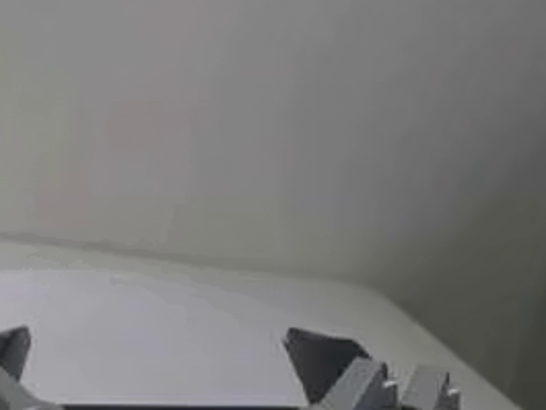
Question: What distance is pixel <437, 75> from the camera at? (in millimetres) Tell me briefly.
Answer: Pixel <437, 75> lies at roughly 690 mm from the camera.

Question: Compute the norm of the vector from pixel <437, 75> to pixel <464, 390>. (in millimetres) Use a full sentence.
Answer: Measured point to point, pixel <437, 75> and pixel <464, 390> are 315 mm apart.

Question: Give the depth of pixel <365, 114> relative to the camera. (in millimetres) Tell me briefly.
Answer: The camera depth at pixel <365, 114> is 681 mm.

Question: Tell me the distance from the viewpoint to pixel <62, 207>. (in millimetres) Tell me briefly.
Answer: Pixel <62, 207> appears at a camera distance of 629 mm.

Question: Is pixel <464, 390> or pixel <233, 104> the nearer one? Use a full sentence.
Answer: Comparing how far pixel <464, 390> and pixel <233, 104> are from the camera, the nearer is pixel <464, 390>.

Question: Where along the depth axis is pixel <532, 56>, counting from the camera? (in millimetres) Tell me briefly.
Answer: From the lens, pixel <532, 56> is about 708 mm away.

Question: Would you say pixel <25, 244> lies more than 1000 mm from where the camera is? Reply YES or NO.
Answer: NO.

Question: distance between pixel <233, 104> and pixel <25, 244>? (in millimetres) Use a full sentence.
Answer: Pixel <25, 244> lies at a distance from pixel <233, 104> of about 241 mm.

